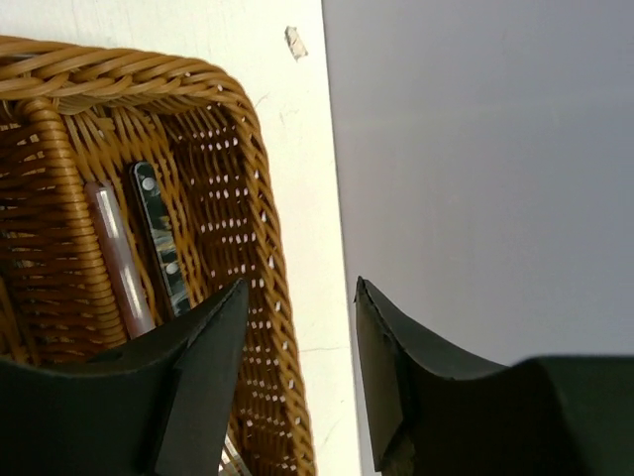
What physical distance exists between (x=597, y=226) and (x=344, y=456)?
35.0 cm

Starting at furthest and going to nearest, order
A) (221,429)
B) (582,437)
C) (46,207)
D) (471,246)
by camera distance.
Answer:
1. (471,246)
2. (46,207)
3. (221,429)
4. (582,437)

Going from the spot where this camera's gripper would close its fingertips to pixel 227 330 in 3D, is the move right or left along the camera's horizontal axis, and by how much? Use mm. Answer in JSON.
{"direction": "left", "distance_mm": 20}

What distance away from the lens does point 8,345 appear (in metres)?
0.158

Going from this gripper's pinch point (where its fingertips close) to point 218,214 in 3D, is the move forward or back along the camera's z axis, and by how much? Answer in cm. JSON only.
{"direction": "forward", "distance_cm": 7.1}

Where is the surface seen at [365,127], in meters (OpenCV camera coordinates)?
(0.046, -0.112, 0.372)

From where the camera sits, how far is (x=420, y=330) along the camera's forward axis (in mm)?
94

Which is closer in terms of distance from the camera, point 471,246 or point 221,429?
point 221,429

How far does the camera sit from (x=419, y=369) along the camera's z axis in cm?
6.5

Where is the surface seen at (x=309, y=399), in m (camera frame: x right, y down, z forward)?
(-0.007, 0.149, 0.371)

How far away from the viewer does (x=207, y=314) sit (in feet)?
0.338

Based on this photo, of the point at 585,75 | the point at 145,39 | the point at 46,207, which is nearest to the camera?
the point at 46,207

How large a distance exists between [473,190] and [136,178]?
10.65 inches

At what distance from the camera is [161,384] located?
6.7 centimetres

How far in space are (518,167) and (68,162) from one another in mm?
314

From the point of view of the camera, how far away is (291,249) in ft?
1.099

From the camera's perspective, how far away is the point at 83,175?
0.181 meters

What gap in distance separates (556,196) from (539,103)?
7.4 centimetres

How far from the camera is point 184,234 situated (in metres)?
0.227

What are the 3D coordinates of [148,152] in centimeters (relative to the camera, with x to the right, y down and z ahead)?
(-9.0, -4.9, 20.4)

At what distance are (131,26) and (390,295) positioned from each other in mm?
315

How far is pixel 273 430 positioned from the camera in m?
0.253

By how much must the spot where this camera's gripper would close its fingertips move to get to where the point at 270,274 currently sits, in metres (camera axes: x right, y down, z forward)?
(-0.020, 0.000, 0.070)

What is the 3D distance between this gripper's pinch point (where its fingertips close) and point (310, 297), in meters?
0.219

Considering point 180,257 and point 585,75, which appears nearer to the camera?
point 180,257

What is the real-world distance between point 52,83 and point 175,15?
135mm

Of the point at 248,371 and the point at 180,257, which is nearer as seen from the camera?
the point at 180,257
